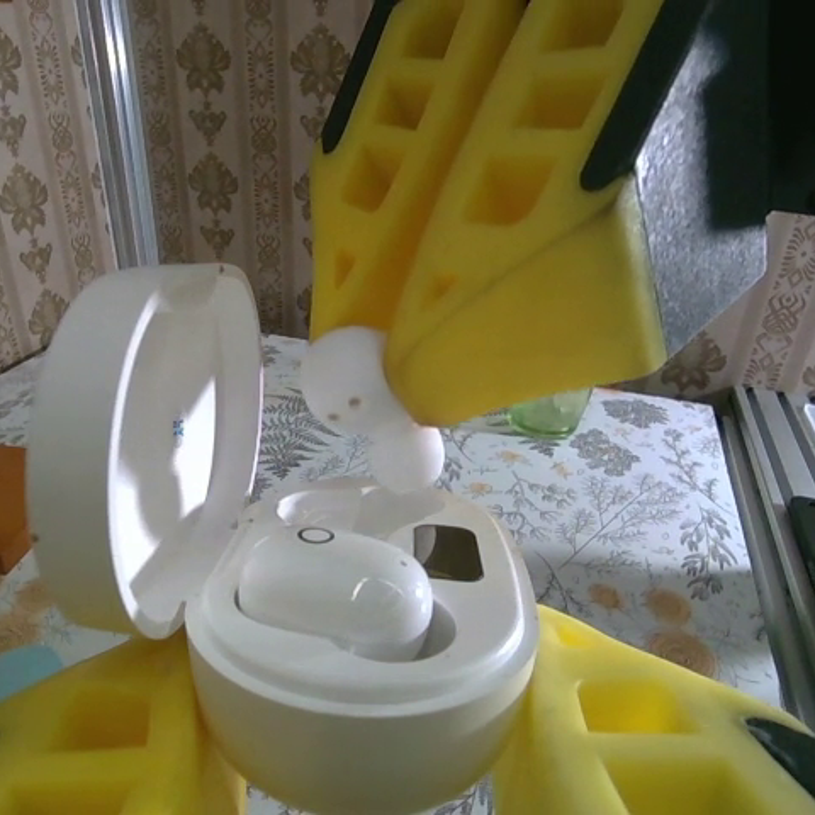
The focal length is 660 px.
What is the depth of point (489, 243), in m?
0.082
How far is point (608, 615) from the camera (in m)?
0.413
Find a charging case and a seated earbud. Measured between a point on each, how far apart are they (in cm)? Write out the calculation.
Charging case: pixel (148, 411), depth: about 8.4 cm
Seated earbud: pixel (352, 590), depth: about 6.7 cm
Difference across the image: about 3.2 cm
Depth difference = 8.4 - 6.7 = 1.7 cm
Straight-line distance = sqrt(difference across the image^2 + depth difference^2) = sqrt(3.2^2 + 1.7^2) = 3.6 cm
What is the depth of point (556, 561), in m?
0.455
